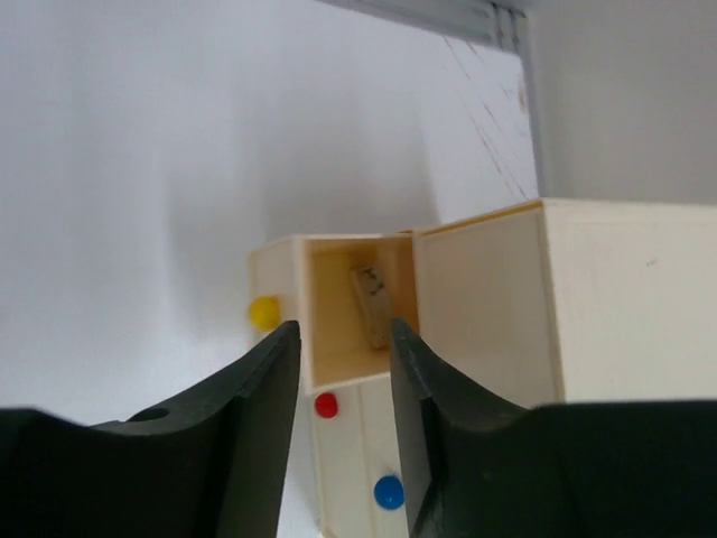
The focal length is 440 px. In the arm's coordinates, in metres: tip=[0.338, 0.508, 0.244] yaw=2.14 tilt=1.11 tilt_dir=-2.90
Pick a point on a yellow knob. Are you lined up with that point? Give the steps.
Yellow knob: at (264, 313)
Going straight down, the gripper lands at: (199, 332)
Error right in the picture ~ 0.005 m
Error up in the picture ~ 0.009 m
Picture right, in the arm's axes = (cos(yaw), sin(yaw)) = (cos(2.14), sin(2.14)) = (-0.539, 0.842)
Picture up, in the arm's axes = (-sin(yaw), cos(yaw)) = (-0.842, -0.539)
Move = error right * picture right + error up * picture up = 0.005 * (-0.539, 0.842) + 0.009 * (-0.842, -0.539) = (-0.010, -0.001) m
New position = tip + move = (0.338, 0.508) + (-0.010, -0.001) = (0.328, 0.507) m
Length of the move = sqrt((-0.010)**2 + (-0.001)**2) = 0.010 m
Lined up (within 0.02 m)? 0.010 < 0.02, so yes
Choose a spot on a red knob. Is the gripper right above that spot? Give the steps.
Red knob: at (325, 404)
Going straight down, the gripper lands at: (199, 332)
Error right in the picture ~ 0.082 m
Error up in the picture ~ -0.054 m
Picture right, in the arm's axes = (cos(yaw), sin(yaw)) = (cos(2.14), sin(2.14)) = (-0.539, 0.842)
Picture up, in the arm's axes = (-sin(yaw), cos(yaw)) = (-0.842, -0.539)
Move = error right * picture right + error up * picture up = 0.082 * (-0.539, 0.842) + (-0.054) * (-0.842, -0.539) = (0.001, 0.098) m
New position = tip + move = (0.338, 0.508) + (0.001, 0.098) = (0.339, 0.606) m
Length of the move = sqrt(0.001**2 + 0.098**2) = 0.098 m
Lined up (within 0.02 m)? 0.098 >= 0.02, so no
